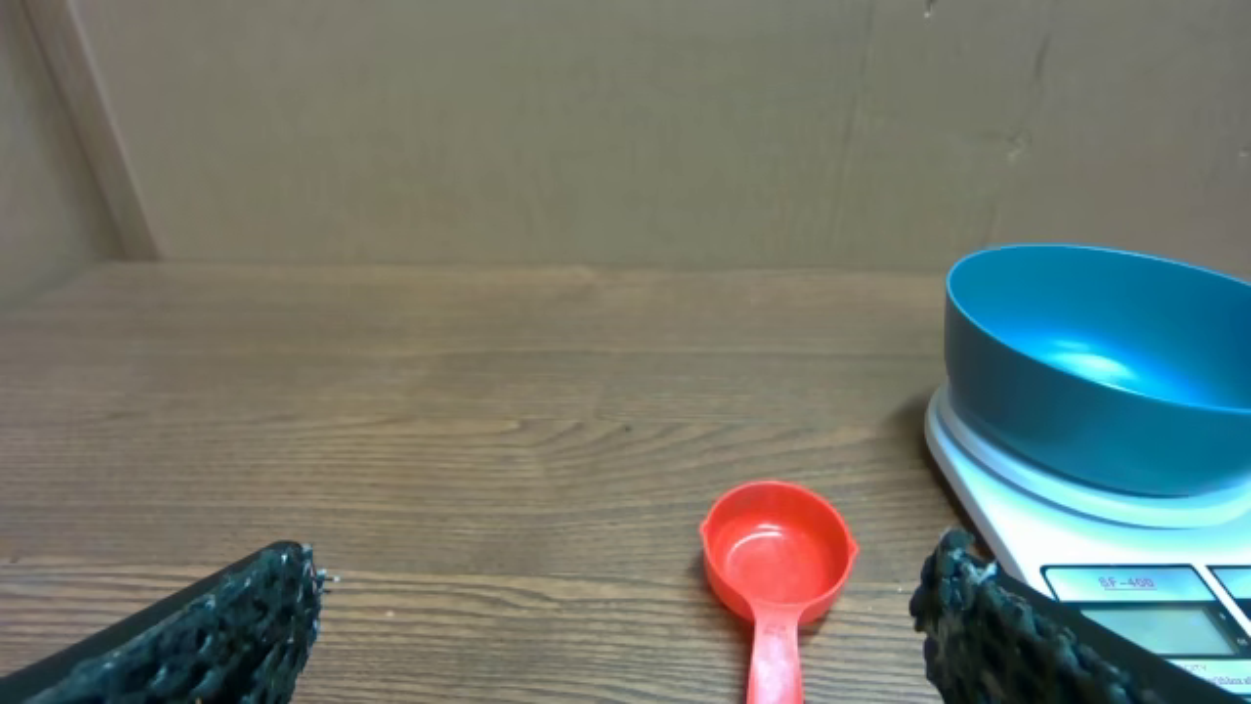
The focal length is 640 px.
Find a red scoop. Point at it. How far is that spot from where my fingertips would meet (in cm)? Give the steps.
Where the fingertips would meet: at (621, 578), depth ~ 9.5 cm
Red scoop: at (778, 546), depth ~ 29.9 cm
Forward = object depth - fingertip depth = 29.9 - 9.5 = 20.4 cm
Right of the fingertips ~ 7.2 cm
Down from the fingertips ~ 5.7 cm
Total distance = sqrt(forward**2 + right**2 + down**2) = sqrt(20.4**2 + 7.2**2 + 5.7**2) = 22.4 cm
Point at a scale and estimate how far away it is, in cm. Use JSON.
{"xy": [1140, 558], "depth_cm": 27.6}
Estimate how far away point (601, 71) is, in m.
0.526
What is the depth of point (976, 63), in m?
0.514
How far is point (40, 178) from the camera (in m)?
0.551
